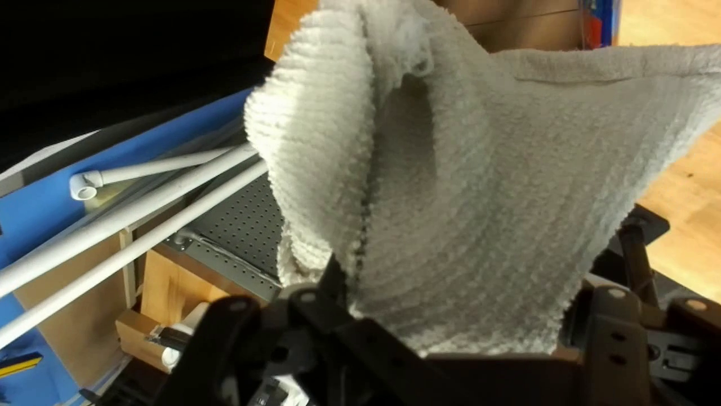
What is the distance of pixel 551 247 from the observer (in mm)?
132

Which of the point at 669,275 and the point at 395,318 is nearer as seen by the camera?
the point at 395,318

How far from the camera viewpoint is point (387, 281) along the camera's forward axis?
133mm

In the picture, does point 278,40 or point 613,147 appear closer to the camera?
point 613,147

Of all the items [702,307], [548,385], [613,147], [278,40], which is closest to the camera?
[548,385]

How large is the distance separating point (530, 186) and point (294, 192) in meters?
0.084

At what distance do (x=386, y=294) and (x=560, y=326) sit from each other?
0.180ft

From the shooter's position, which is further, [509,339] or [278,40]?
[278,40]

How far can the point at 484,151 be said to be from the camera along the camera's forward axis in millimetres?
145

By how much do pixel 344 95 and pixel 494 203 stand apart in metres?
0.065

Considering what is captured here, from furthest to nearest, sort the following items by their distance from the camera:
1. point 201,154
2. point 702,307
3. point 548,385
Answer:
1. point 201,154
2. point 702,307
3. point 548,385

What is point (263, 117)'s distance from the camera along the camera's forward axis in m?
0.157

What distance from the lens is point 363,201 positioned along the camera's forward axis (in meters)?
0.151

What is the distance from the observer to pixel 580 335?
0.429ft

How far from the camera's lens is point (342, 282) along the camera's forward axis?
134mm

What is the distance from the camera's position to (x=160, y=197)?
76.7 cm

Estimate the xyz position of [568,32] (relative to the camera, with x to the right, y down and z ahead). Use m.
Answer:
(0.243, -0.204, 0.486)

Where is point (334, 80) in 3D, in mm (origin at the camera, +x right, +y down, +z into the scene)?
(-10, -46, 150)

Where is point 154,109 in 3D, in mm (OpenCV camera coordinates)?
(-334, -155, 664)

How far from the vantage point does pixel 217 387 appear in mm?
84

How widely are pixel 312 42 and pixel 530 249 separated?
105mm

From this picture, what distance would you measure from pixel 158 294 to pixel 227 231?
29.6 centimetres

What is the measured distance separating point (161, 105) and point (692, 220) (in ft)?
2.675
